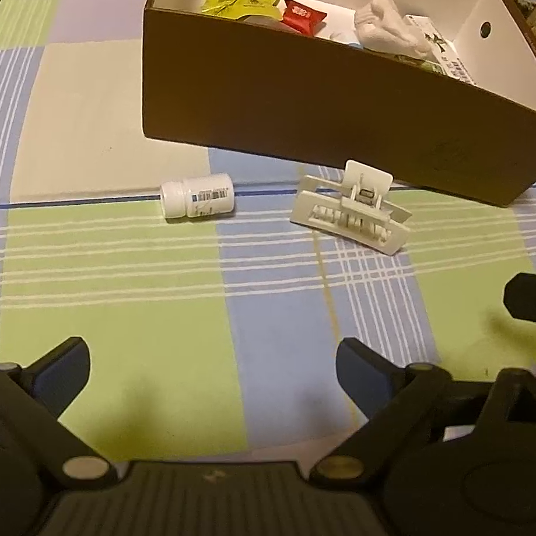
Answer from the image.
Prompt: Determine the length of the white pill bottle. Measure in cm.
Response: 4.9 centimetres

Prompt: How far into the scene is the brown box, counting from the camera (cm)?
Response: 28.8 centimetres

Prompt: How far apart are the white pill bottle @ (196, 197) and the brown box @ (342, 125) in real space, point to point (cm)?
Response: 11.3 centimetres

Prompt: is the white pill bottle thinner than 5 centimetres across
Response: Yes

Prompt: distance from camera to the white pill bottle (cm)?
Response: 28.5 centimetres

